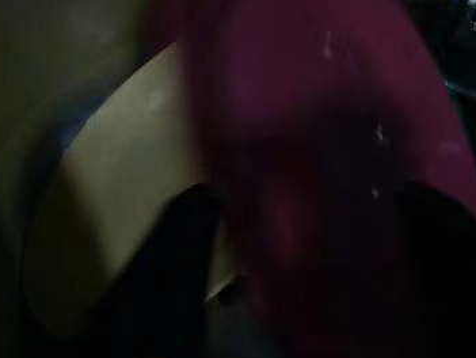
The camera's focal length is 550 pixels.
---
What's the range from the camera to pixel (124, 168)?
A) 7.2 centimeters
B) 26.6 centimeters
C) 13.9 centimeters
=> B)
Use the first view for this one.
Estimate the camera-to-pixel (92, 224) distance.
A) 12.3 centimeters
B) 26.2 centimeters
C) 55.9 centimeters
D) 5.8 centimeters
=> B)
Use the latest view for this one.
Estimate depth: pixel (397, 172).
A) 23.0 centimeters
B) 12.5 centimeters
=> A)
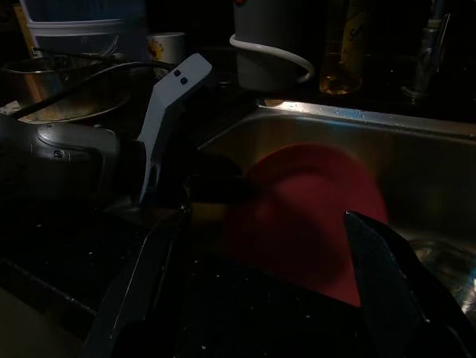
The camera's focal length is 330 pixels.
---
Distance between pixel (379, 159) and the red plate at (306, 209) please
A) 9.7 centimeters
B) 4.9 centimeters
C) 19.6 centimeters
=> C)
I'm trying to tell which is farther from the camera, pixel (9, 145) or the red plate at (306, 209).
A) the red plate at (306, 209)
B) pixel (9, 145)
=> A)
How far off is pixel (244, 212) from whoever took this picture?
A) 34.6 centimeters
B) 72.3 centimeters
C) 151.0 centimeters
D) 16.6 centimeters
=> A)
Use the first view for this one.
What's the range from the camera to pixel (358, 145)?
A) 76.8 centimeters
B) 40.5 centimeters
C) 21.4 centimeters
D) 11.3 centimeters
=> C)
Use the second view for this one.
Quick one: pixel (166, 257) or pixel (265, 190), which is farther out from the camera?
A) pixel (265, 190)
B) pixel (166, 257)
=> A)
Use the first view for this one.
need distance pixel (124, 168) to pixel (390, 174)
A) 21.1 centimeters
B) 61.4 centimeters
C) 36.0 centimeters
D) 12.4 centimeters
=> D)
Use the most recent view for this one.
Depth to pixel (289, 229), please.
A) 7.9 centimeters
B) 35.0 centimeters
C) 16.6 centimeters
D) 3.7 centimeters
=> B)
